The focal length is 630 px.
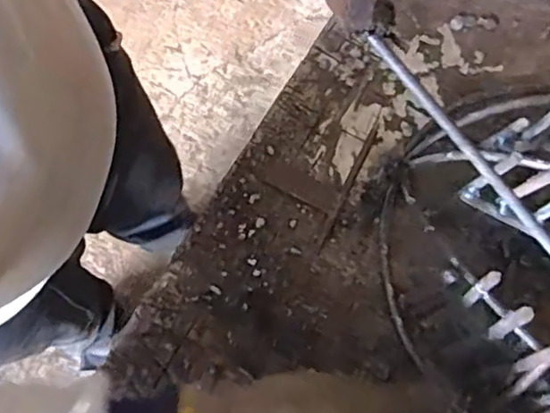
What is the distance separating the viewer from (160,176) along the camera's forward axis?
73.3 cm

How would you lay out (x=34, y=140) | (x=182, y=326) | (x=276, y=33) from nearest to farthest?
(x=34, y=140)
(x=182, y=326)
(x=276, y=33)

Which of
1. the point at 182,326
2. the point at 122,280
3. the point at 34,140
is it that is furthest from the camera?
the point at 122,280

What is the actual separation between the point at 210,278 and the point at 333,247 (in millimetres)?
75

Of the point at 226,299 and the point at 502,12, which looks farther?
the point at 502,12

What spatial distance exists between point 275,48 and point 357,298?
113.8cm

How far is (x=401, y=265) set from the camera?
15.00 inches

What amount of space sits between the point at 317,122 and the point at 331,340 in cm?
13.3

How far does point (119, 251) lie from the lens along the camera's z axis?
124.9 centimetres

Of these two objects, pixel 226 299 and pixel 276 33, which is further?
pixel 276 33

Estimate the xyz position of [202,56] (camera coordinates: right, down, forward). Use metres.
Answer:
(-0.165, -0.344, 1.412)

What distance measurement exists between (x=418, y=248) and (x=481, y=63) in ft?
0.449

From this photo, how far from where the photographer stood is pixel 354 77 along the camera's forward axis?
0.413m

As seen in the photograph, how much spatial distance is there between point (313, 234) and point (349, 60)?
0.121 m

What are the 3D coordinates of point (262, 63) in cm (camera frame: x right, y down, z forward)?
(-2.9, -32.8, 141.9)

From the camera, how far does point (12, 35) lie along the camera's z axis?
26.2 cm

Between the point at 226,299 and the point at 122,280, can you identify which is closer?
the point at 226,299

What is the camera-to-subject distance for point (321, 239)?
0.384m

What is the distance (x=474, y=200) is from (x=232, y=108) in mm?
1071

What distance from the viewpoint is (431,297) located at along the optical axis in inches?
14.75

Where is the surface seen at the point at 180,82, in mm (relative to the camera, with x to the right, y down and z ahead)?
(-212, -279, 1385)

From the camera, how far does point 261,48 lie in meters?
1.430

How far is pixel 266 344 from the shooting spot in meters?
0.366
